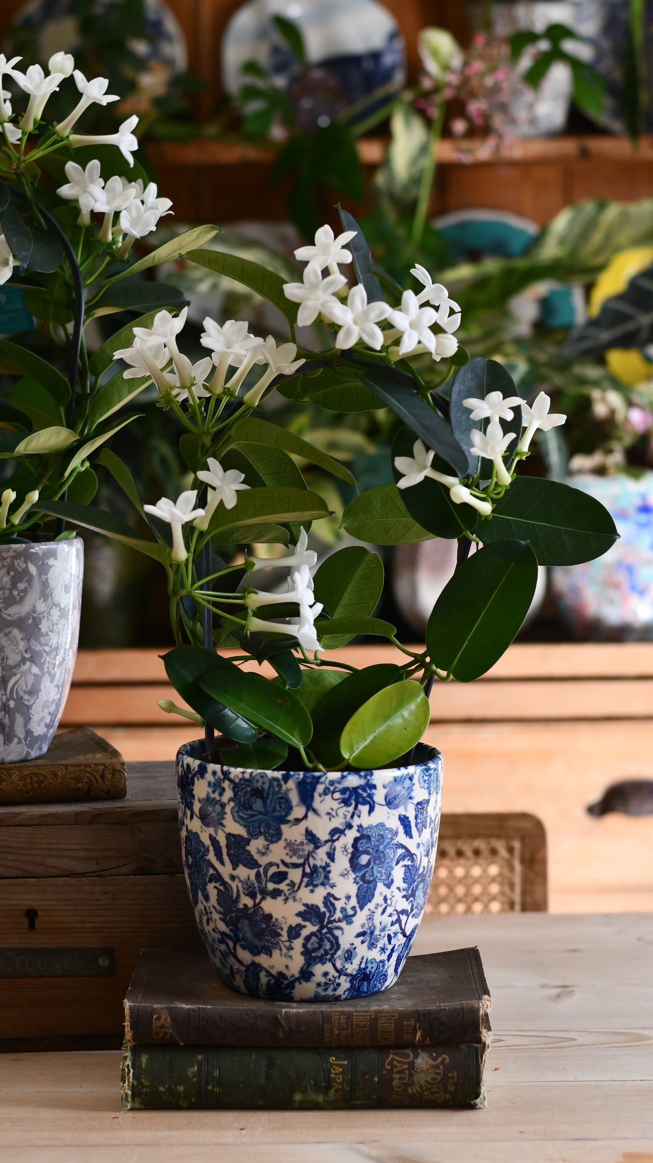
(1) depth of the spot at [61, 568]
(Unit: centimeters)
Solution: 97.5
(2) depth of the spot at [95, 790]
(Unit: centimeters)
Solution: 98.8
(3) depth of the potted stephanotis plant @ [267, 653]
(Unit: centimeters)
Solution: 88.6
(4) depth of the stack of book @ [307, 1040]
(Unit: centimeters)
Solution: 85.1
(5) depth of the brown hardcover book @ [334, 1025]
(Unit: centimeters)
Solution: 85.0
